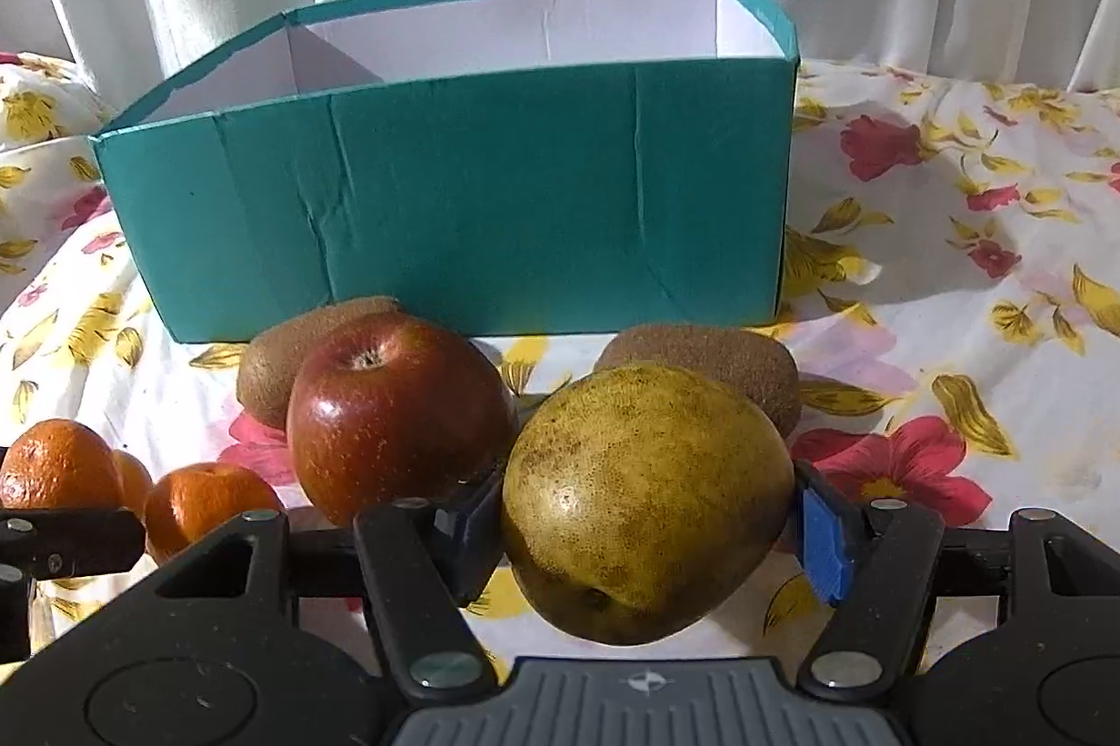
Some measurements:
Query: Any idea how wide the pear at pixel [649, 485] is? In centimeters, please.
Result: 4.6
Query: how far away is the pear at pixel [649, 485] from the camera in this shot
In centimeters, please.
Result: 10.2
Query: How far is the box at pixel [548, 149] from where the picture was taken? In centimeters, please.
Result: 21.4
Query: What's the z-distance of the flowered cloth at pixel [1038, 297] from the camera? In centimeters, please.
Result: 27.5
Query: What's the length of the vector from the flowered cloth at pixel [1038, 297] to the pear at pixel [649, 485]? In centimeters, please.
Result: 25.1
